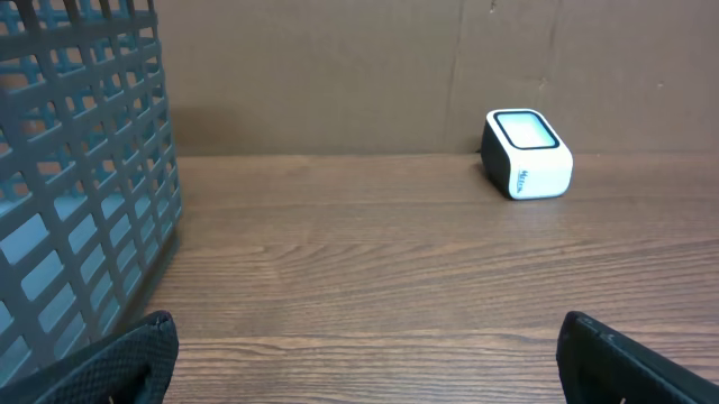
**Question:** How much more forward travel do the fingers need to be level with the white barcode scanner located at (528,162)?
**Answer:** 36.6 cm more.

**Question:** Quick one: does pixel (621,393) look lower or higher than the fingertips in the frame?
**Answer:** In the frame, pixel (621,393) appears lower than the fingertips.

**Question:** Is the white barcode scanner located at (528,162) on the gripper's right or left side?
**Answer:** It's right for the white barcode scanner located at (528,162).

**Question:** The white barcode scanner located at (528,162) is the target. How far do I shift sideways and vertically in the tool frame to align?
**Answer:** The in-plane displacement from the gripper axis to the white barcode scanner located at (528,162) amounts to 21.2 cm right and 8.4 cm down.

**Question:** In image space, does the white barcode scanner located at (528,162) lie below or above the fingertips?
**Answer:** In the 2D image, the white barcode scanner located at (528,162) is above the fingertips.

